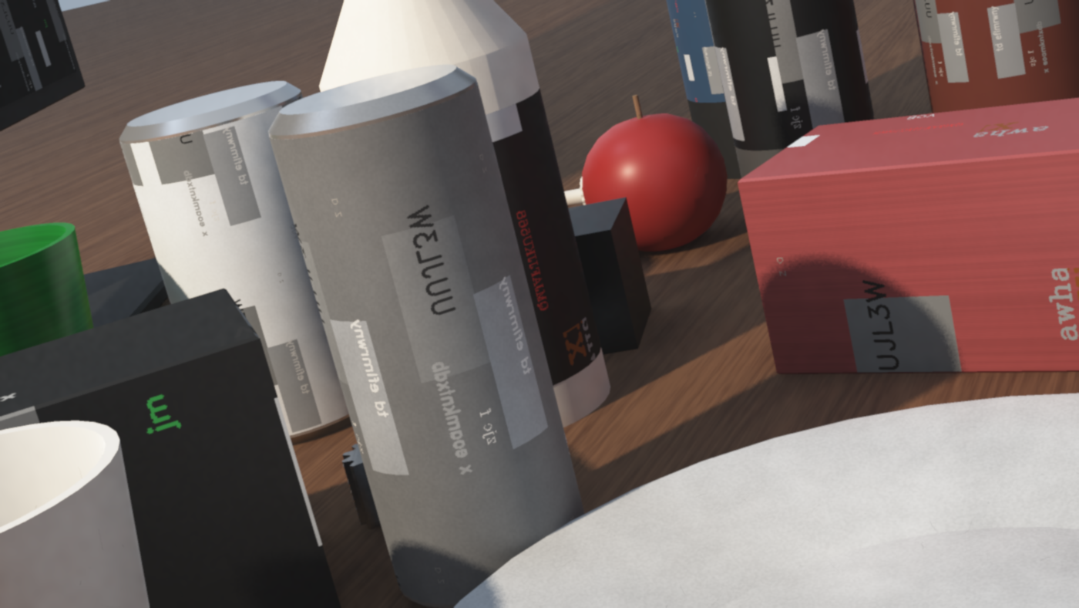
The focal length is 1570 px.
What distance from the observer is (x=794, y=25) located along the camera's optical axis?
632 millimetres

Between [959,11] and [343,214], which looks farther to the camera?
[959,11]

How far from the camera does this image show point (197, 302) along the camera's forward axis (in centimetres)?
44.7

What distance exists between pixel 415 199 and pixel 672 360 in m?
0.204

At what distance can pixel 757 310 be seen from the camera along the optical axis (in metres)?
0.585

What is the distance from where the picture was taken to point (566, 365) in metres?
0.514

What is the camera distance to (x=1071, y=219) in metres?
0.444

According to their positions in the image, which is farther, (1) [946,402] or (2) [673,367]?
(2) [673,367]

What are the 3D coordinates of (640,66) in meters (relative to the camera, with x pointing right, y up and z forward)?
(0.079, 0.185, 1.228)

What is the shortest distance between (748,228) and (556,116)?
610 mm

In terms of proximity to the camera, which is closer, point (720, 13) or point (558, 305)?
point (558, 305)

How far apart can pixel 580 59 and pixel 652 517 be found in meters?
0.987

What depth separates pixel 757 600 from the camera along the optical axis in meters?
0.367

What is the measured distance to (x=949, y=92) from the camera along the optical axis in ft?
2.171

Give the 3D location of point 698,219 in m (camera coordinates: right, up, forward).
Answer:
(0.068, 0.036, 0.674)

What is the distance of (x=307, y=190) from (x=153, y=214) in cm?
18.8

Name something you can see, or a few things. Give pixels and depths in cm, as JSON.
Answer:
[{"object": "can", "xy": [428, 322], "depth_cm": 37.7}]

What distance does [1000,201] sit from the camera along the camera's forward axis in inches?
17.84
